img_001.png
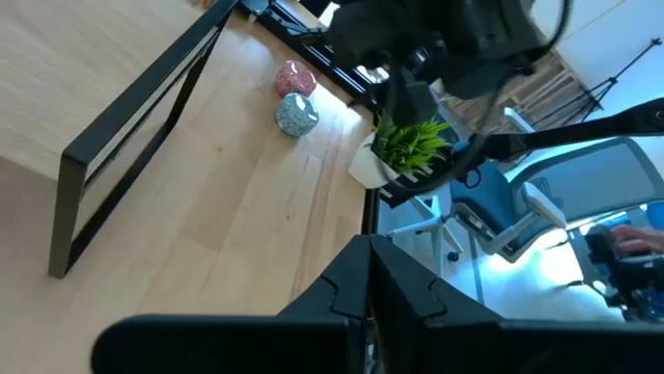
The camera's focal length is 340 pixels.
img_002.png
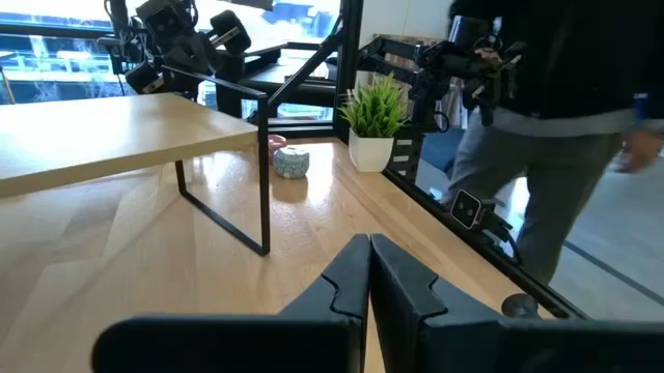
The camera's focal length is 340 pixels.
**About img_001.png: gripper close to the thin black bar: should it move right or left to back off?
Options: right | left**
right

